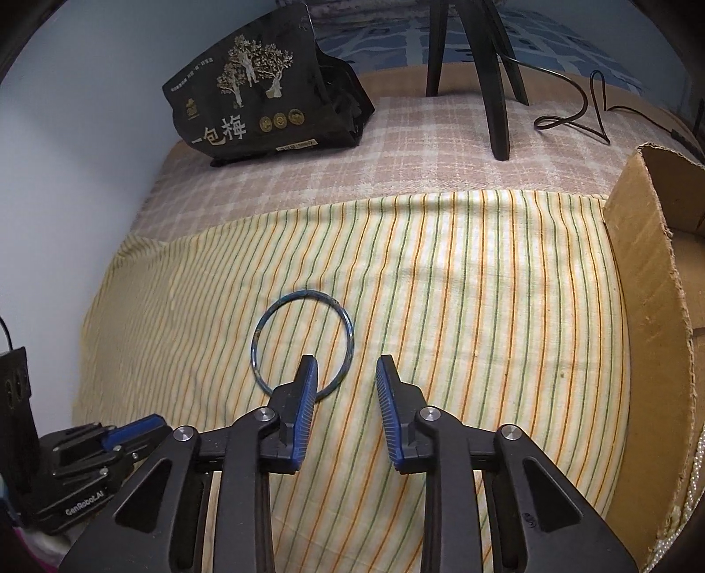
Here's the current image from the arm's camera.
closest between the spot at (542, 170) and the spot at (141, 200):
spot at (542, 170)
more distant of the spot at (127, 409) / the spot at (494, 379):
spot at (127, 409)
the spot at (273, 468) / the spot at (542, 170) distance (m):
0.230
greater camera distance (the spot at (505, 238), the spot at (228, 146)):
spot at (228, 146)
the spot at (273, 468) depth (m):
0.061
